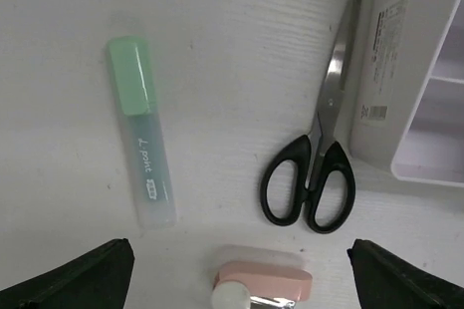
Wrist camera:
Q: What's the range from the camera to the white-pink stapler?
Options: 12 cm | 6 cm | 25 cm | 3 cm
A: 25 cm
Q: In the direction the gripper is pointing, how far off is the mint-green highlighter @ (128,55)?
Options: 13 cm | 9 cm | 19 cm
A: 13 cm
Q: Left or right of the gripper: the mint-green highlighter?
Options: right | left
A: left
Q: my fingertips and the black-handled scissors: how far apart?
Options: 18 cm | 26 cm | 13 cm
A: 13 cm
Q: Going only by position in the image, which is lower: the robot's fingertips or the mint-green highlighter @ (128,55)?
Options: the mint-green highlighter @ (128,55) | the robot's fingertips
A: the robot's fingertips
